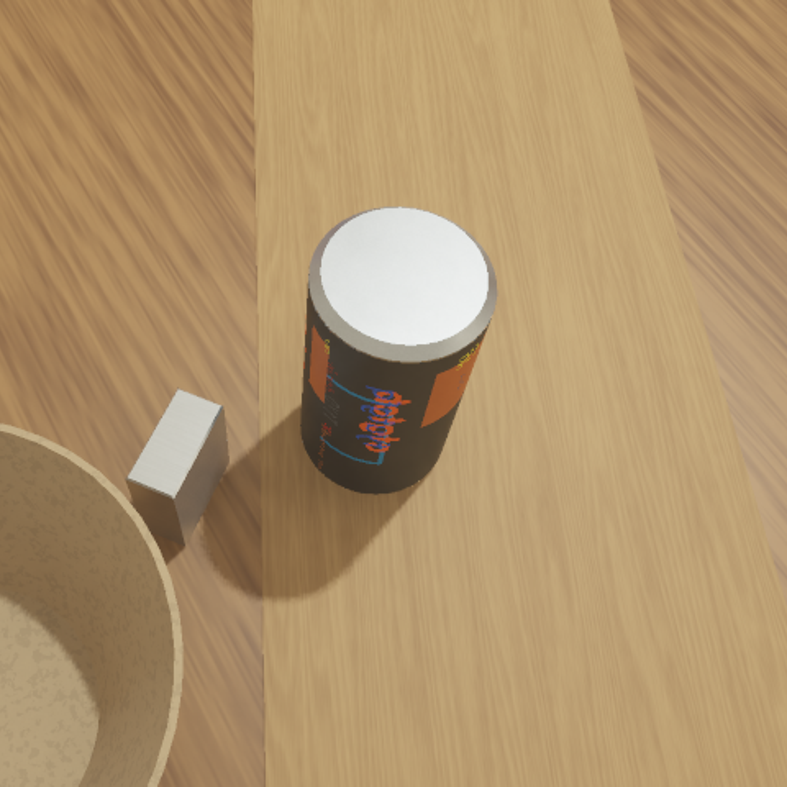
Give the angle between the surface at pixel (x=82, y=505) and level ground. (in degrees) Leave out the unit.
66
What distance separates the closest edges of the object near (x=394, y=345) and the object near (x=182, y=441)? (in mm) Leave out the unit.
33
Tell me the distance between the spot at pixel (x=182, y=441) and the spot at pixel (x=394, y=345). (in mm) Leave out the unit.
101
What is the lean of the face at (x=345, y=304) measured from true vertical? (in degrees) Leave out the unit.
90
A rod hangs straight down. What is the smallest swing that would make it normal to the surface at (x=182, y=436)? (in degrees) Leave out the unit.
0
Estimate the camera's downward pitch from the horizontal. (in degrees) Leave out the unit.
60
